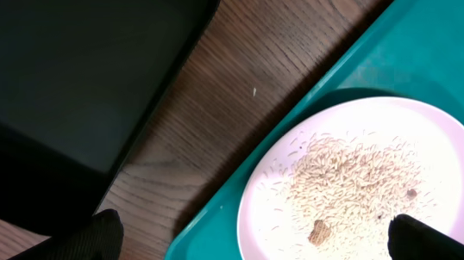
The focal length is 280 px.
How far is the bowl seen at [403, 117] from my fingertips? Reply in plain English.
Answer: The separation between the fingertips and the bowl seen at [403, 117] measures 5.8 inches.
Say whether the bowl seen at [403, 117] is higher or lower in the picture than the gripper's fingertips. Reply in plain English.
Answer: In the picture, the bowl seen at [403, 117] appears higher than the gripper's fingertips.
